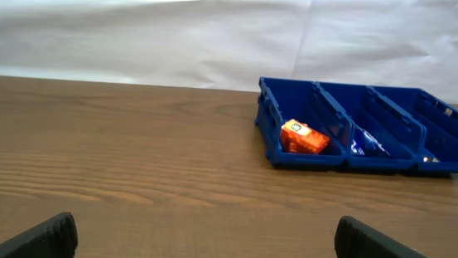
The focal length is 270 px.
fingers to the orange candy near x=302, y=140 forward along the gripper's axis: 0.27 metres.
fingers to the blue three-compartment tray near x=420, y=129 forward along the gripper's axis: 0.27 metres.
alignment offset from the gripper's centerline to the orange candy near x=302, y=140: Right: 0.13 metres, then down: 0.11 metres.
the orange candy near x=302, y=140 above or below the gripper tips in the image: Above.
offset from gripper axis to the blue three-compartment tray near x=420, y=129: Right: 0.28 metres, then down: 0.08 metres.
